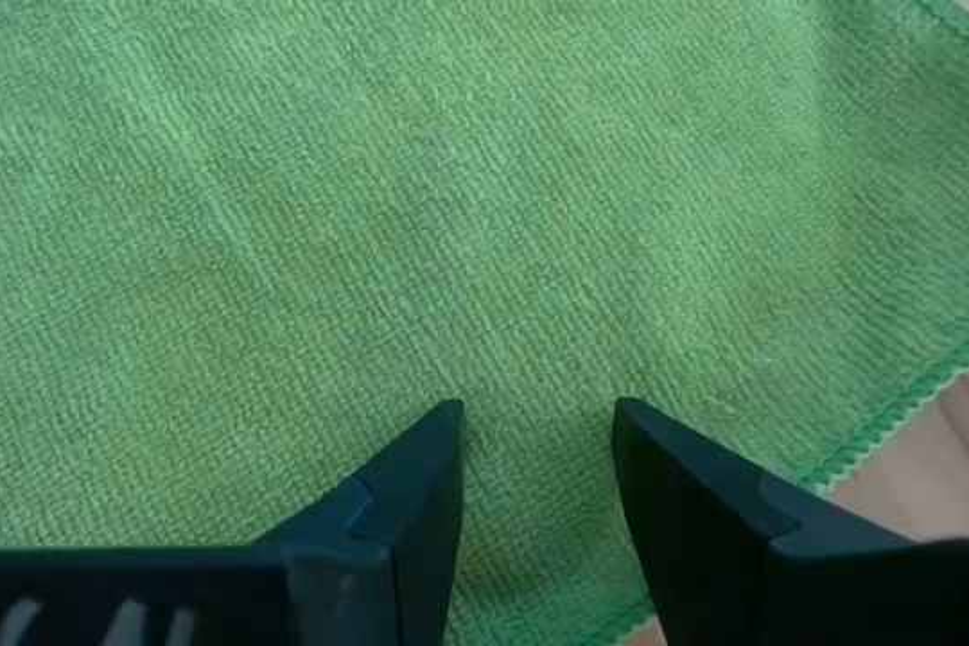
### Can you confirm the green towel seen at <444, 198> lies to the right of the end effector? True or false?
false

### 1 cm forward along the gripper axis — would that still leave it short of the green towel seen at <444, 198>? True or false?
true

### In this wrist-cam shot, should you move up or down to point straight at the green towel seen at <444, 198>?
up

